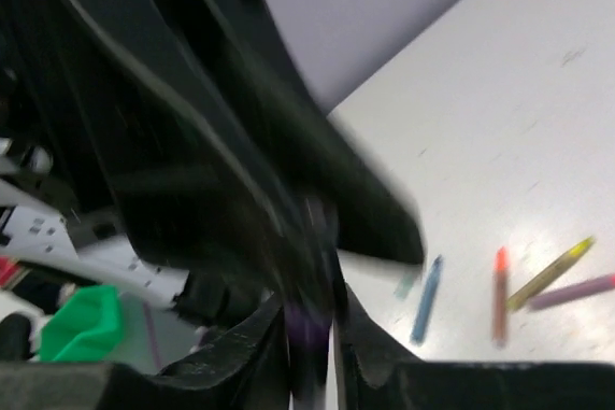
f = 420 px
Tell me the sideways offset of the blue pen at [434, 272] relative to the end effector. Answer in centimetres. No need to be exact. Say it as you would aloud.
=> right by thirteen centimetres
Tell me the sideways offset of the purple pen at [604, 283] relative to the end effector. Answer in centimetres. No need to be exact. Say it as you would aloud.
=> right by twenty-six centimetres
Can you tell how far the purple pen at [604, 283] is from the camera? Answer in centimetres. No need to be exact. Say it as you would aloud.
=> forty centimetres
How much more forward travel do the fingers need to be level with the blue pen at [434, 272]? Answer in centimetres. No need to be exact. Say it as you would aloud.
=> twenty-one centimetres
